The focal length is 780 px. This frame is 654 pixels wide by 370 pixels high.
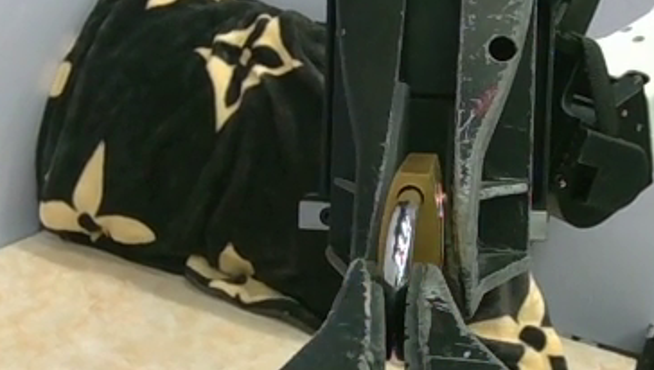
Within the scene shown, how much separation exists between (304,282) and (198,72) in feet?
0.818

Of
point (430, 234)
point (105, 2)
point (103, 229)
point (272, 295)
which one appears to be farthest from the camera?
point (105, 2)

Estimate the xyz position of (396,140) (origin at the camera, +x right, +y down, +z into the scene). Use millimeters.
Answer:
(18, -11, 194)

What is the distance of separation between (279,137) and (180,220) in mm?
158

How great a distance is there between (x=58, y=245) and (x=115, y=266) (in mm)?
90

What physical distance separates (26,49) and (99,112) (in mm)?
130

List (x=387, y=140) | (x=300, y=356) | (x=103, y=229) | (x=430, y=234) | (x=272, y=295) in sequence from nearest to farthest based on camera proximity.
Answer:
(x=300, y=356), (x=430, y=234), (x=387, y=140), (x=272, y=295), (x=103, y=229)

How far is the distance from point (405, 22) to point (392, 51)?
1.7 cm

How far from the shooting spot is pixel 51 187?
0.919m

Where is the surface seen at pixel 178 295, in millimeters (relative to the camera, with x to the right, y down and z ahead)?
(-159, 120, 864)

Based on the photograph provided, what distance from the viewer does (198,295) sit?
0.867 metres

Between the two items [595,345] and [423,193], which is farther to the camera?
[595,345]

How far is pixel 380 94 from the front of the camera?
0.207 meters

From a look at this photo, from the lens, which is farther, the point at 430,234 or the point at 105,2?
the point at 105,2

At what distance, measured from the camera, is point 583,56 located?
338mm

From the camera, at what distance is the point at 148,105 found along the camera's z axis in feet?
2.811

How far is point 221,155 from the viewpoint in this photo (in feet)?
2.649

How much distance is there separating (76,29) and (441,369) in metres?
0.989

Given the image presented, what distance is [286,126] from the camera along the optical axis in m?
0.773

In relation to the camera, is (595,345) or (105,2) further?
(105,2)

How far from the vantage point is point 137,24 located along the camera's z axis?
90.6 cm

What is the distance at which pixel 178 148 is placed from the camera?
2.734 ft

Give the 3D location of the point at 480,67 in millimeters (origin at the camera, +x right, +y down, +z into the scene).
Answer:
(41, -32, 205)
